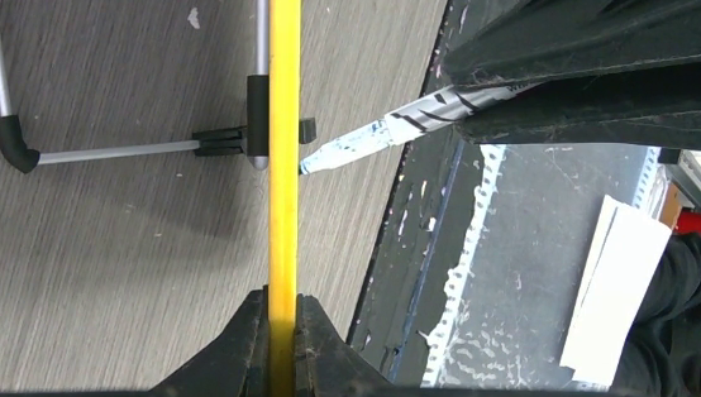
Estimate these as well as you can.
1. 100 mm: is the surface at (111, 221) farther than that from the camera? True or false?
true
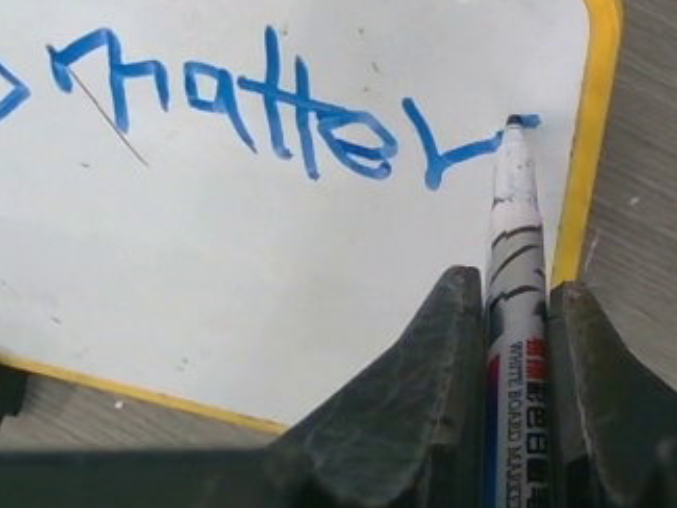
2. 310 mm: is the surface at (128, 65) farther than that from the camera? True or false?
false
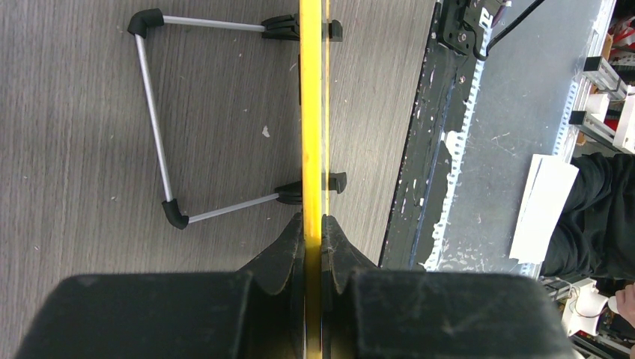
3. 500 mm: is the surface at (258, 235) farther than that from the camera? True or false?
false
